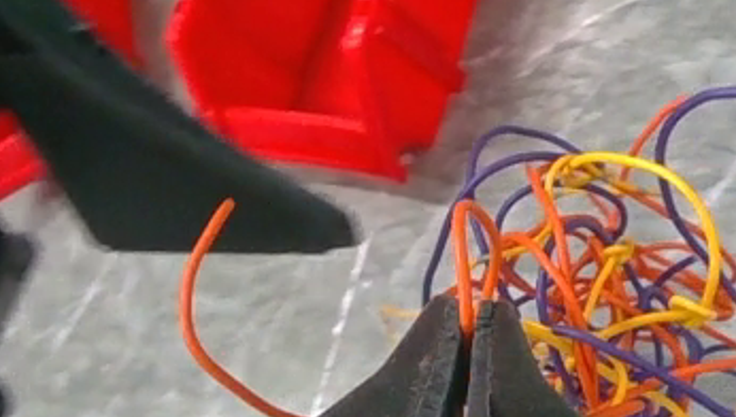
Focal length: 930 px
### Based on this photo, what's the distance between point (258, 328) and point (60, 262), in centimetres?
17.1 cm

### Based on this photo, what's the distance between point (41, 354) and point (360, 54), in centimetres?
30.0 cm

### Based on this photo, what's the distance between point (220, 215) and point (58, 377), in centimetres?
33.8 cm

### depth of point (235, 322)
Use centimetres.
47.4 cm

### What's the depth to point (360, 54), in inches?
14.6 in

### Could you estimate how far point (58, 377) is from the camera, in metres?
0.544 m

